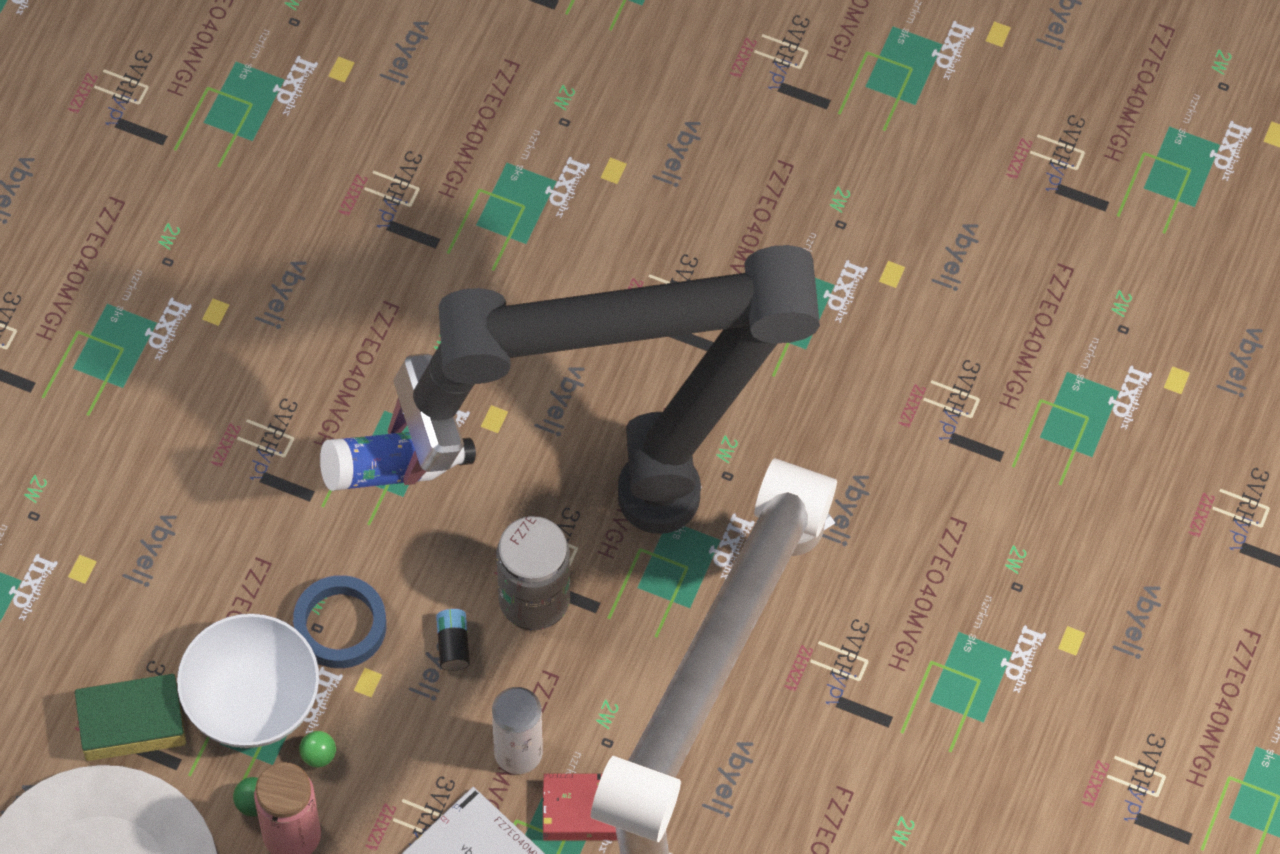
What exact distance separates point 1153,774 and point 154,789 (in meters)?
1.095

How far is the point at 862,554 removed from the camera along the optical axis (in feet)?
15.402

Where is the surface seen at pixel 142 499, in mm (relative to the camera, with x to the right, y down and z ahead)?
(-562, 82, 4714)

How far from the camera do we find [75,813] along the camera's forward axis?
454.6 cm

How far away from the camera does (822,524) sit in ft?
14.259

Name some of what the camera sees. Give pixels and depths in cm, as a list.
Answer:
- box [572, 809]: 453.1 cm
- bowl [248, 680]: 461.7 cm

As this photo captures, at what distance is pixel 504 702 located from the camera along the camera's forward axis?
447.0 cm

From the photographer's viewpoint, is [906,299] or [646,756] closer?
[646,756]

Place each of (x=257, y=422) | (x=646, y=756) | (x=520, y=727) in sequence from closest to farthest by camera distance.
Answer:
(x=646, y=756)
(x=520, y=727)
(x=257, y=422)

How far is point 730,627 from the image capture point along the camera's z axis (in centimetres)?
415.4

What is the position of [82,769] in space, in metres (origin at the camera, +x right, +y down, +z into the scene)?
(-0.609, 0.374, 4.559)

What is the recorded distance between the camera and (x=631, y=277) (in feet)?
15.884

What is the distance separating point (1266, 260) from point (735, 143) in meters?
0.636

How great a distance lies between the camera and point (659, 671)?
15.194 feet

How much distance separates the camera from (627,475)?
469.5 centimetres

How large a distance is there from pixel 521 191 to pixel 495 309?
21.86 inches

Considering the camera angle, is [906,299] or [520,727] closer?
[520,727]

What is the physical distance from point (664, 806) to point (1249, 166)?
1.352 m
